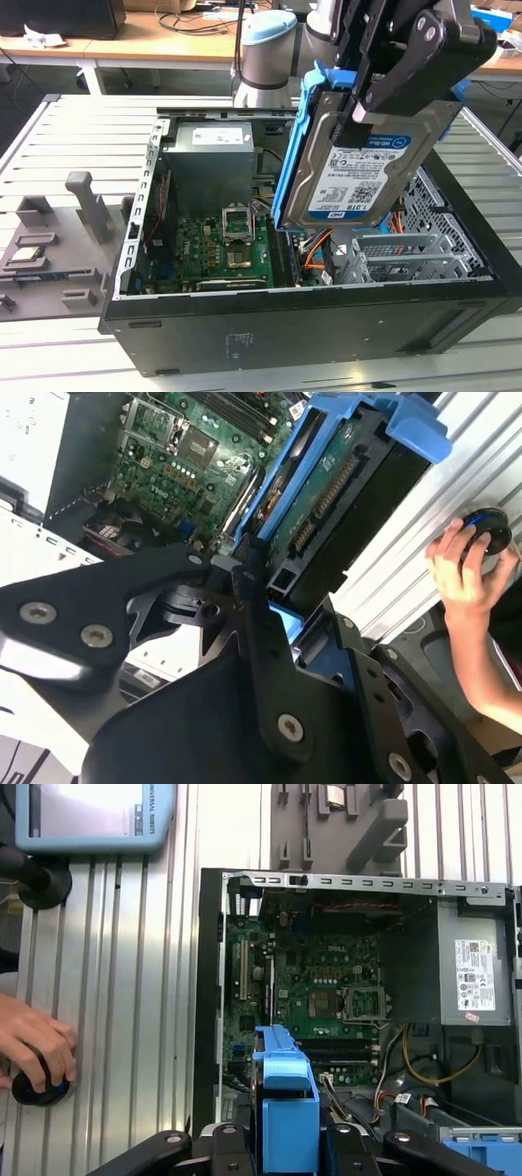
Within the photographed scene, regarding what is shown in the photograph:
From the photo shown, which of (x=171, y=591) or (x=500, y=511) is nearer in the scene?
(x=171, y=591)

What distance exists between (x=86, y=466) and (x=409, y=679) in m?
0.41

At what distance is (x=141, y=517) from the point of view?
1.386 ft

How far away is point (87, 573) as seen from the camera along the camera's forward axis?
80 mm

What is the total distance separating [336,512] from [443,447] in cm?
3.6

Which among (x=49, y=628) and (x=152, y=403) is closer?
(x=49, y=628)

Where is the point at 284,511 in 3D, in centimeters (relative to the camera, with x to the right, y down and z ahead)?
(1.1, -3.3, 14.2)

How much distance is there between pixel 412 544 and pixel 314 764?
0.49 meters

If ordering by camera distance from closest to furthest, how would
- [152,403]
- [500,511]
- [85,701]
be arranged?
[85,701], [152,403], [500,511]

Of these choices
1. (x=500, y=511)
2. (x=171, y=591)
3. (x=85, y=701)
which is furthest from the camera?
(x=500, y=511)

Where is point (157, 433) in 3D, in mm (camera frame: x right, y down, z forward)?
(-131, -196, 413)

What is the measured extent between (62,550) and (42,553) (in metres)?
0.03

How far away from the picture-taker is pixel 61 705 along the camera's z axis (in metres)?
0.06

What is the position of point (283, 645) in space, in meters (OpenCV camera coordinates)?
(0.006, 0.016, 0.086)

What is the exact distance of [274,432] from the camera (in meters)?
0.40

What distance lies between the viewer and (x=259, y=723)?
0.06m

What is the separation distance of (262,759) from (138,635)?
56mm

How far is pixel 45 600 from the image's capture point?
0.224 feet

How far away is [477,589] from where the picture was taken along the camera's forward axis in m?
0.42

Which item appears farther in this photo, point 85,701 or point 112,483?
point 112,483

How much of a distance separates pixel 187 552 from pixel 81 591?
4.1cm

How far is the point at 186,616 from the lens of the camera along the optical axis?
0.365 ft

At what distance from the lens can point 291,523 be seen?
0.13 m
